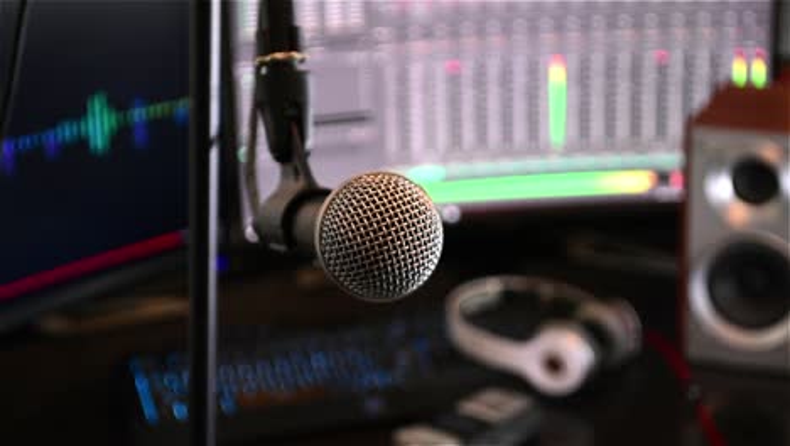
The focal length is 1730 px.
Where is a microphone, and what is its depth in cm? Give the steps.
Pixel: (373, 235)
Endpoints: (294, 220), (441, 249)
Size in the image = sqrt((441 - 294)^2 + (249 - 220)^2) = 150 px
Actual size: about 6.1 cm
Distance from the camera = focal length * actual size / size in the image = 1730 * 6.1 / 150 = 70.4 cm
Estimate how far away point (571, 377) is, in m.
0.995
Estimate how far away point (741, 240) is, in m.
1.032
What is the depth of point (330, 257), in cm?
71.0
